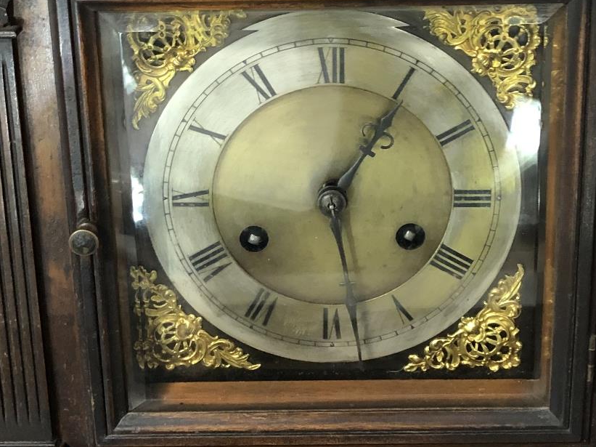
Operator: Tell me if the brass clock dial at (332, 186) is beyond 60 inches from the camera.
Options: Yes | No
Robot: No
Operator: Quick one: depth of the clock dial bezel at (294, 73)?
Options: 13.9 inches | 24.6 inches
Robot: 24.6 inches
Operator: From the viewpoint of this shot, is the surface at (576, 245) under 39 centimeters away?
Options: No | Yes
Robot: No
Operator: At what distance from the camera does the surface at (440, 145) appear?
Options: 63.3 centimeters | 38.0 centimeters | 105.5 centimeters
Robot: 63.3 centimeters
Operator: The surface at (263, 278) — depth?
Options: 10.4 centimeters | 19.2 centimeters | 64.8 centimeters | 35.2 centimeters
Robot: 64.8 centimeters
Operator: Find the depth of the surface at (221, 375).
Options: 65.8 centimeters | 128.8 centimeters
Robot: 65.8 centimeters
